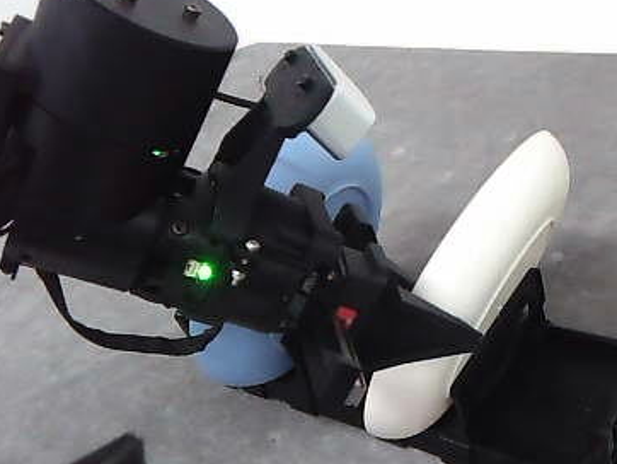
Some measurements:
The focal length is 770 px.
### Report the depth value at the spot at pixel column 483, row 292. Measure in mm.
Approximately 347 millimeters.

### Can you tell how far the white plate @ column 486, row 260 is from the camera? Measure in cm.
Approximately 34.3 centimeters.

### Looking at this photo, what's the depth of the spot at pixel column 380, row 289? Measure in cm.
Approximately 33.5 centimeters.

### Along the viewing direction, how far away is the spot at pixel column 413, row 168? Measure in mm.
Approximately 741 millimeters.

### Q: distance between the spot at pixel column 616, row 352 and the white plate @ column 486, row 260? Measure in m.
Approximately 0.183 meters.

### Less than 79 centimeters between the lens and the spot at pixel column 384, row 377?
Yes.

